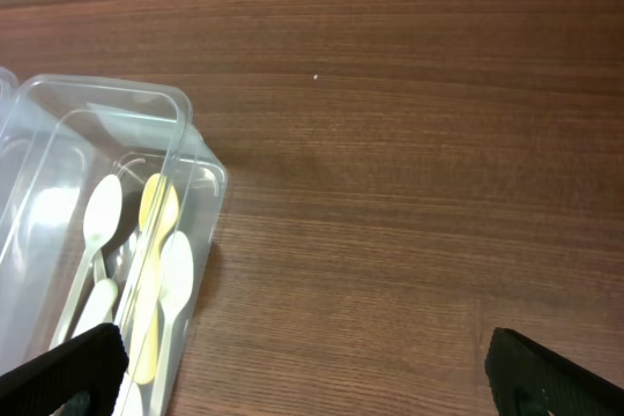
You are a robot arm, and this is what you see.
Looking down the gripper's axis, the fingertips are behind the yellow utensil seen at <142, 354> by 132 mm.
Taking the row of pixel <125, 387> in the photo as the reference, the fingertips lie above it.
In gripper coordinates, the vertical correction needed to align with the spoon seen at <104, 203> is 52 mm down.
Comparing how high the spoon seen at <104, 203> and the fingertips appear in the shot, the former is higher.
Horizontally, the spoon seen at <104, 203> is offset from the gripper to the left.
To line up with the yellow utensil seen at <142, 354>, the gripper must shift left.
